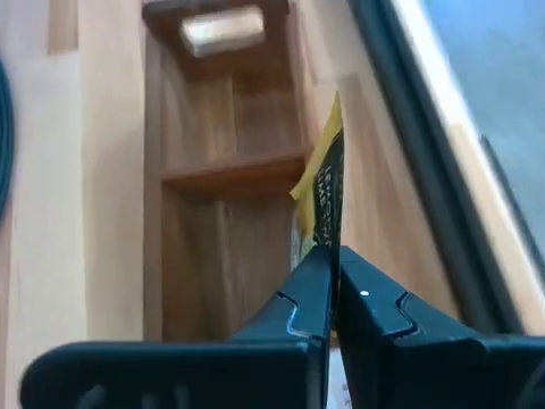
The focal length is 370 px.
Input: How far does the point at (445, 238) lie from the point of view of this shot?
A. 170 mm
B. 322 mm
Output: A
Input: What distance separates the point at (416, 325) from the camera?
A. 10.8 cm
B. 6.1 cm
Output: B
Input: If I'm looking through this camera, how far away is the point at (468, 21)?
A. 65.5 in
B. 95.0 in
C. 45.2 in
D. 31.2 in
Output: C
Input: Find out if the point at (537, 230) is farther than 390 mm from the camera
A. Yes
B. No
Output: A
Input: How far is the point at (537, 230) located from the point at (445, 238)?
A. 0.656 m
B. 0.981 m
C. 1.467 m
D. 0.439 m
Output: B
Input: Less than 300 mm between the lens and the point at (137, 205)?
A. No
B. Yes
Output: B
